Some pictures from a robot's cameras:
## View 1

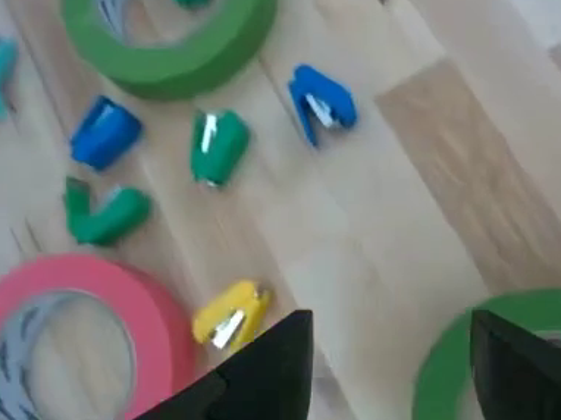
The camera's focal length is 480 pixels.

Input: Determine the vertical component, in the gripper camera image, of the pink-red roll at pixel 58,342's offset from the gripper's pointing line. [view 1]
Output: Down 0.082 m
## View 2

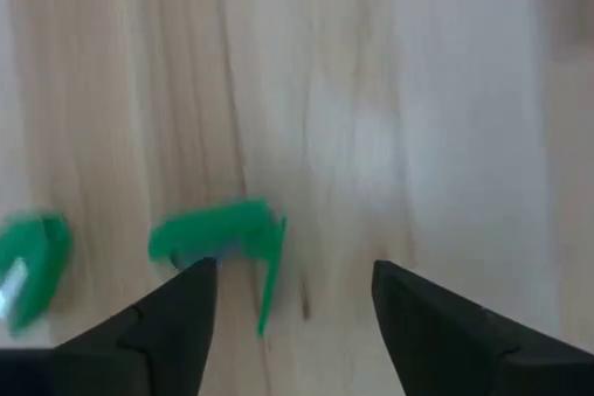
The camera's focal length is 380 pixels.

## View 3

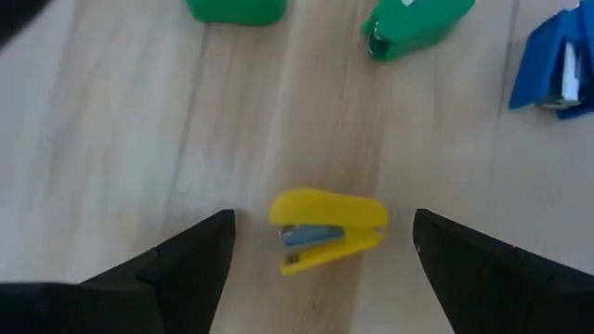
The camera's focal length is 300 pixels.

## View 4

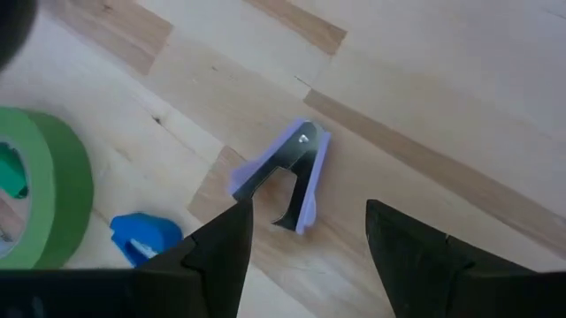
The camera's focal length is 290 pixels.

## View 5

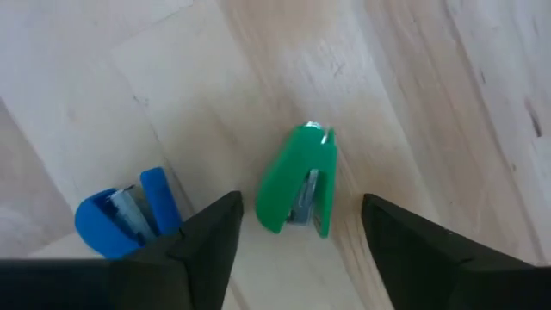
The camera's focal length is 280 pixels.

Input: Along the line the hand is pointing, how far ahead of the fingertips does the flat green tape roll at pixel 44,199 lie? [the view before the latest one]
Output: Approx. 0.055 m
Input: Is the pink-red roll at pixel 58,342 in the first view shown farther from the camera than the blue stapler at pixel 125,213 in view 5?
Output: Yes
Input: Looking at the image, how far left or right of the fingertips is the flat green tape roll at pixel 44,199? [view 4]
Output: Left 0.155 m
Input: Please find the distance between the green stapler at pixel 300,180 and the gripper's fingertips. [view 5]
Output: Approx. 0.024 m
